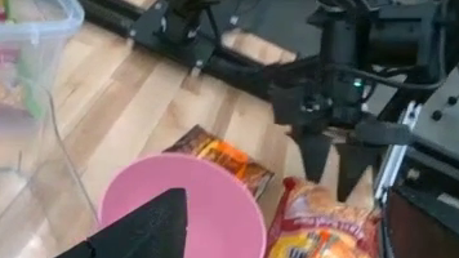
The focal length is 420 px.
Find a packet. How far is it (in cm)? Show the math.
Location: (311, 218)
Edge pixels: (272, 222), (377, 249)
Apparent size = √((377 − 272)² + (249 − 222)²) = 108 px
Physical size ≈ 12.8 cm
Depth = focal length × physical size ÷ apparent size = 420 × 12.8 ÷ 108 = 49.8 cm
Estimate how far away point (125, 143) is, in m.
0.49
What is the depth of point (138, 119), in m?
0.53
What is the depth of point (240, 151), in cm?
54.4
